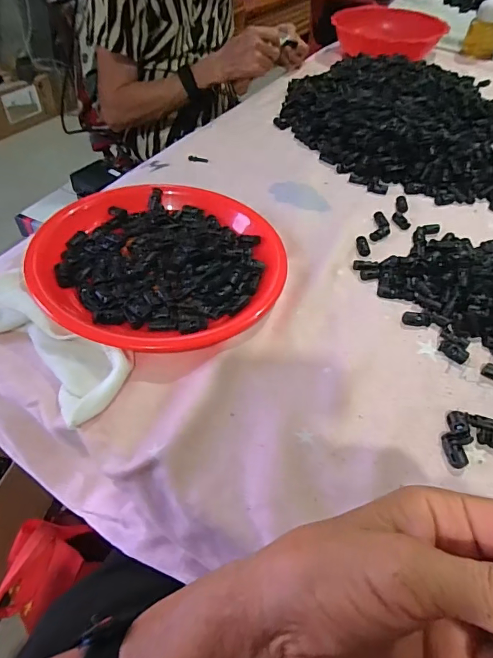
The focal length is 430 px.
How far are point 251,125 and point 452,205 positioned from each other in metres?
0.332

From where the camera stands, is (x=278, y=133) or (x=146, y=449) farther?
(x=278, y=133)

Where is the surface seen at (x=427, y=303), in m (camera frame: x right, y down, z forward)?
(0.187, -0.026, 0.449)

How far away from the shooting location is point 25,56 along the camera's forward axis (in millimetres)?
1463

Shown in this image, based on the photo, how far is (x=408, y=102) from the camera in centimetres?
65.4

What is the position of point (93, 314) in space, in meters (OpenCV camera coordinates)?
(-0.142, -0.014, 0.400)

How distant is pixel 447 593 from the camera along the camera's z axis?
147 mm

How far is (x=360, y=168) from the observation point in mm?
608

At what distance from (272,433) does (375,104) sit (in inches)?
21.06

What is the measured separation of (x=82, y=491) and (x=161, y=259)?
23.7cm

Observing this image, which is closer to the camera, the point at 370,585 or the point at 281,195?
the point at 370,585

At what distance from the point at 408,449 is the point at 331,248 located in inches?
9.77

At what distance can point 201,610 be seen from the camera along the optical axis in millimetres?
179

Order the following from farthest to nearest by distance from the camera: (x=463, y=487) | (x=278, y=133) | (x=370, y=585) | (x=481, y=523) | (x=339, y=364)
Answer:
(x=278, y=133) → (x=339, y=364) → (x=463, y=487) → (x=481, y=523) → (x=370, y=585)

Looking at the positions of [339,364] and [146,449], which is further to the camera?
[339,364]

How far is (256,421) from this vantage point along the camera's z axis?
357mm

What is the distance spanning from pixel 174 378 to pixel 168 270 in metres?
0.129

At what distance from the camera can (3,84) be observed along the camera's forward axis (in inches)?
57.54

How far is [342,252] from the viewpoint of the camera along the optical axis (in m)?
0.501

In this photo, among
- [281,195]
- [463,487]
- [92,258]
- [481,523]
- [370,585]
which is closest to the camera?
[370,585]

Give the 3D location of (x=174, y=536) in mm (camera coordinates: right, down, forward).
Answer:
(-54, 154, 322)

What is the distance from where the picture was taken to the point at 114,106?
2.784ft

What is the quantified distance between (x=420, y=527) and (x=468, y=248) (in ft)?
1.323
